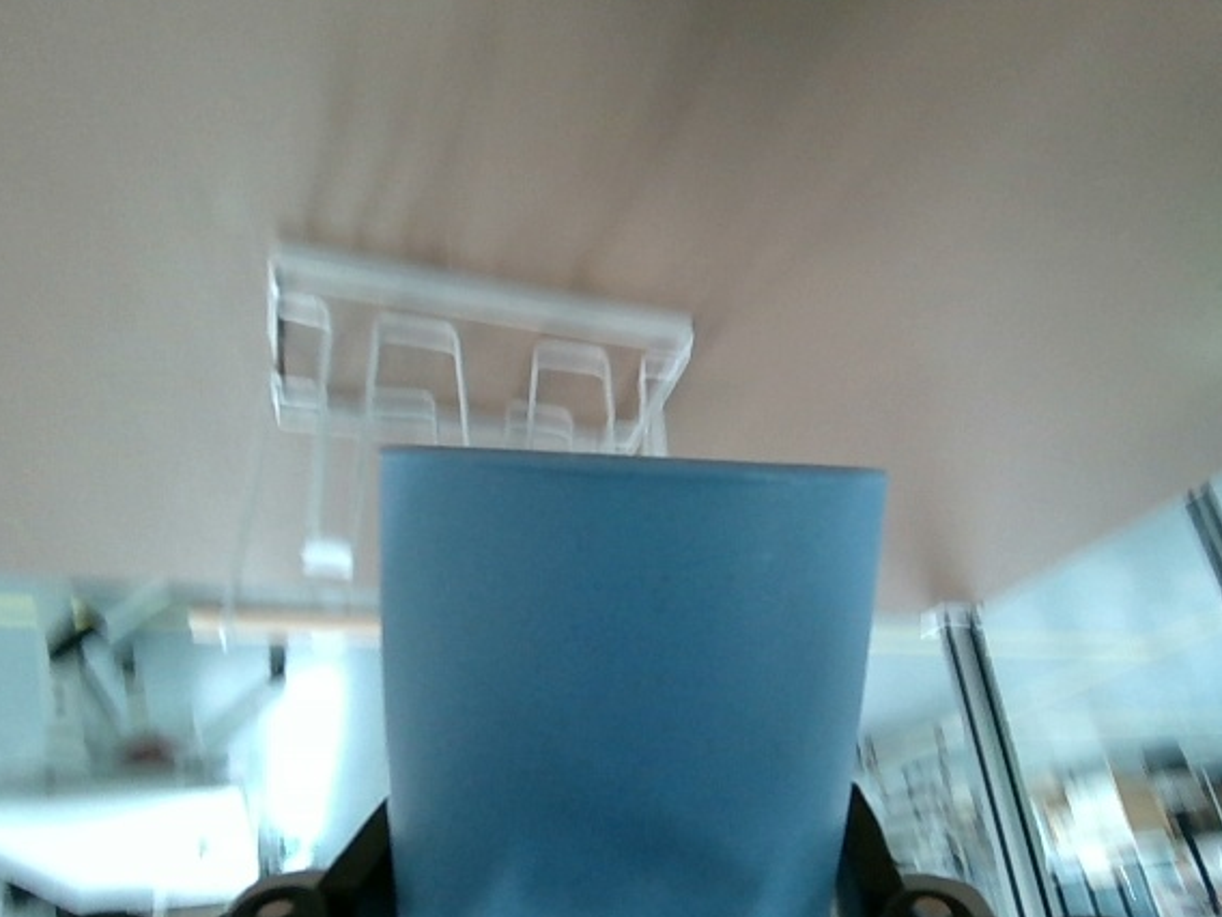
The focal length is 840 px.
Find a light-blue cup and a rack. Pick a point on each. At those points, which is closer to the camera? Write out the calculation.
Light-blue cup: pixel (631, 700), depth ≈ 11.6 cm
Rack: pixel (480, 367), depth ≈ 50.4 cm
Compare the depths: 11.6 < 50.4
Answer: light-blue cup
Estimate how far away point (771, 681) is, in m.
0.120
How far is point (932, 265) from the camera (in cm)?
47.4
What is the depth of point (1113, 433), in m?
0.671
